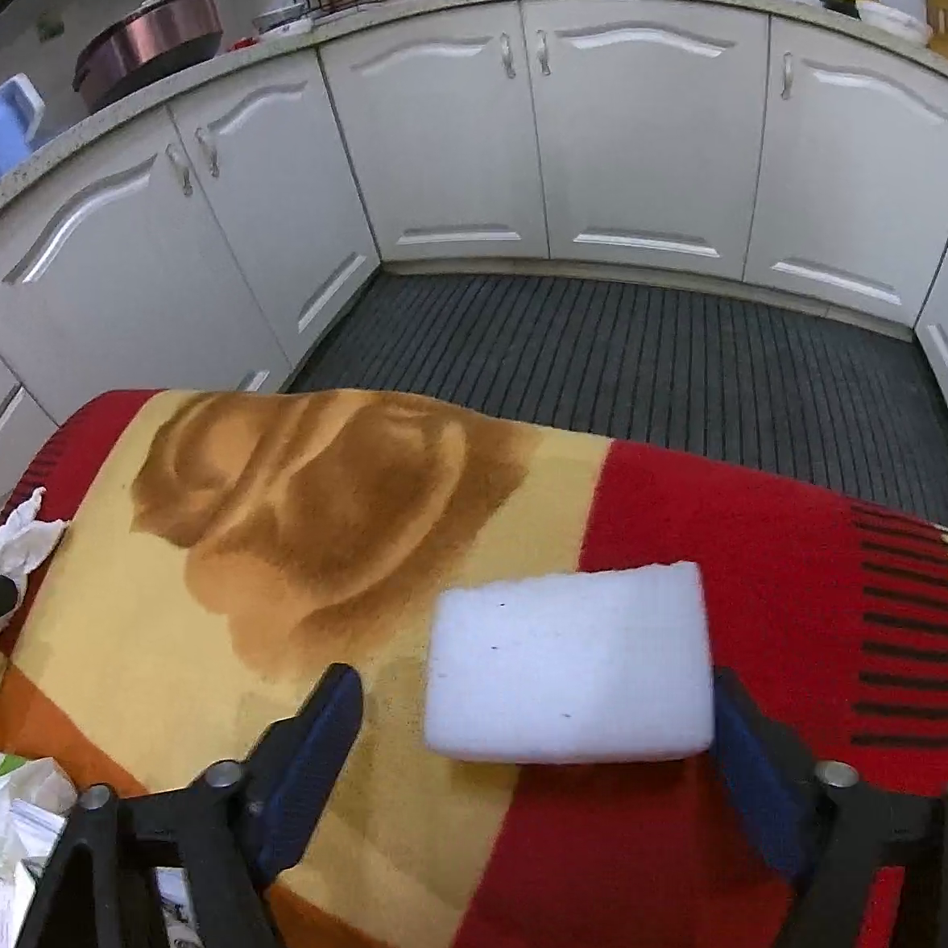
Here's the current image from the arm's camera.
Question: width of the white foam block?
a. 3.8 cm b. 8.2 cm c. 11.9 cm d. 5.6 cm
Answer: a

